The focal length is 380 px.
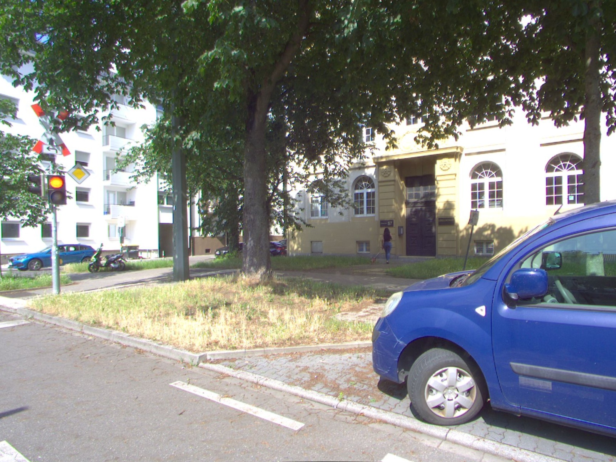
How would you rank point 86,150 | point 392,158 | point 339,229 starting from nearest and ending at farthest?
1. point 392,158
2. point 339,229
3. point 86,150

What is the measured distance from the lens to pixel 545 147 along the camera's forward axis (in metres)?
16.5

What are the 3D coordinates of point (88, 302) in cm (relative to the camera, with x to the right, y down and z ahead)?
(-413, 129, 730)

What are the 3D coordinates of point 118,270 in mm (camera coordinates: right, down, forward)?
(-9202, 1874, 18790)

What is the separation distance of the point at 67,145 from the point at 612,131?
42.4 ft

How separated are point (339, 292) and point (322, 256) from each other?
10.9 meters

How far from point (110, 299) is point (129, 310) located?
845 millimetres

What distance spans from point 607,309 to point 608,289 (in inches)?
7.3

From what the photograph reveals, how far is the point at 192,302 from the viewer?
7.85 meters

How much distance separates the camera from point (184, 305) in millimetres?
6811

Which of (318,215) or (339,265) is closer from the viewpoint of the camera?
(339,265)

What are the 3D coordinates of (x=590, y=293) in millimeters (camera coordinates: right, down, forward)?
(2772, 586, 3576)

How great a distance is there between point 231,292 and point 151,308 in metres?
2.15

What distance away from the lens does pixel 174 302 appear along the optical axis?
26.1ft

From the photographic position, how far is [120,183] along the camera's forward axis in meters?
33.0

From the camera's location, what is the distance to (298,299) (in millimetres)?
8108

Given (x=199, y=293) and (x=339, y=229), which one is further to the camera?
(x=339, y=229)

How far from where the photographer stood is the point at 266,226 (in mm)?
10075

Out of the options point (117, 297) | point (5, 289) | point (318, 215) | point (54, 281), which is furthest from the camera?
point (318, 215)

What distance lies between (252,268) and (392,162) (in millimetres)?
12960

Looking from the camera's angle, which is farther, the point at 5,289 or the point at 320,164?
the point at 320,164

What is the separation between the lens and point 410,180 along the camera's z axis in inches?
817

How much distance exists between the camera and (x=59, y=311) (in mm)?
7240
